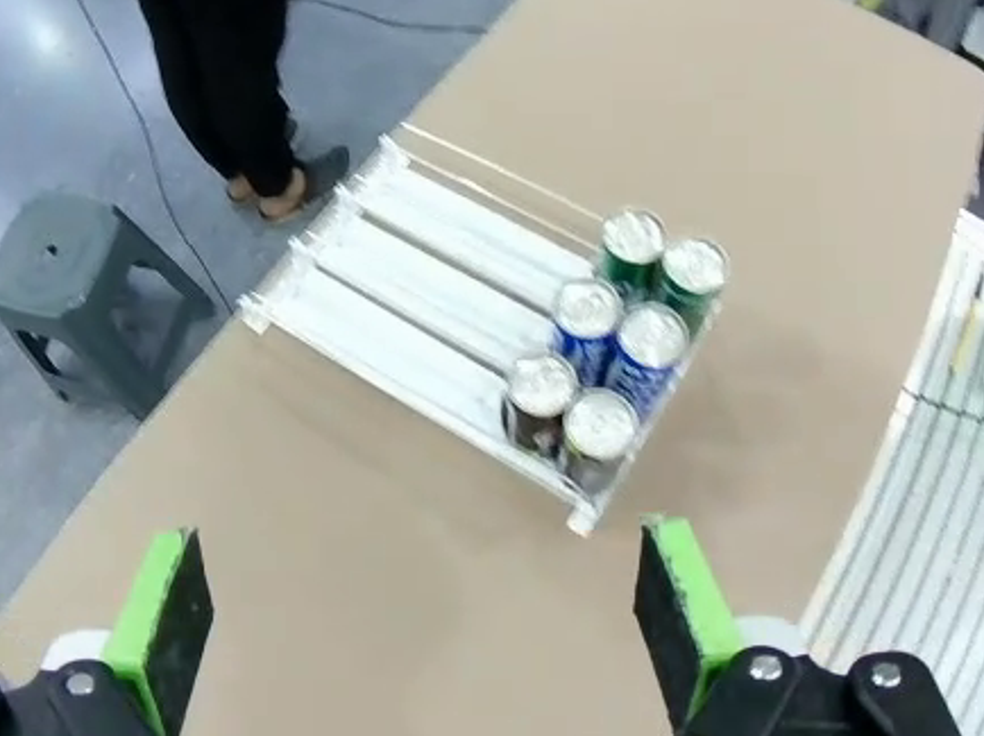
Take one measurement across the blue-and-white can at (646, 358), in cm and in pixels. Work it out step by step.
Physical size ≈ 4.7 cm
Endpoints: (616, 343), (673, 372)
Size in the image = √((673 − 616)² + (372 − 343)²) = 64 px
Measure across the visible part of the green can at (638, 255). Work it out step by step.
Physical size ≈ 4.6 cm
Endpoints: (602, 249), (660, 259)
Size in the image = √((660 − 602)² + (259 − 249)²) = 59 px
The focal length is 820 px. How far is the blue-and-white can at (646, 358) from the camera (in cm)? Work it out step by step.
Distance from the camera = focal length × physical size / size in the image = 820 × 4.7 / 64 = 60.2 cm
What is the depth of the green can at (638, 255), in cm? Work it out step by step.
Distance from the camera = focal length × physical size / size in the image = 820 × 4.6 / 59 = 63.9 cm
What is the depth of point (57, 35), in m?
2.410
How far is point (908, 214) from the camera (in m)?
0.773
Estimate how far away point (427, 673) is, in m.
0.611
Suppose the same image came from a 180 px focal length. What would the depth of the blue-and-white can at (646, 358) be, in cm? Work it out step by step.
Distance from the camera = focal length × physical size / size in the image = 180 × 4.7 / 64 = 13.2 cm
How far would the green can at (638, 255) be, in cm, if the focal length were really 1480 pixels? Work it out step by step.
Distance from the camera = focal length × physical size / size in the image = 1480 × 4.6 / 59 = 115.4 cm
